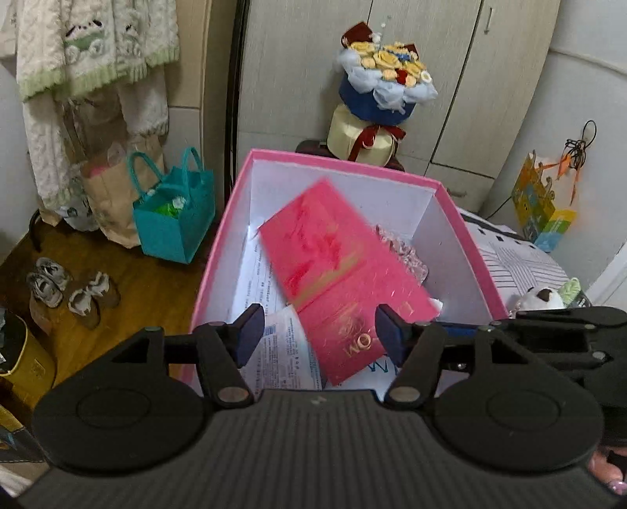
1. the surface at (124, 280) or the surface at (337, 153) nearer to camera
The surface at (337, 153)
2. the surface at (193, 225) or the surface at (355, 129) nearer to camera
The surface at (355, 129)
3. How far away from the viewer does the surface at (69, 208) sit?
786 millimetres
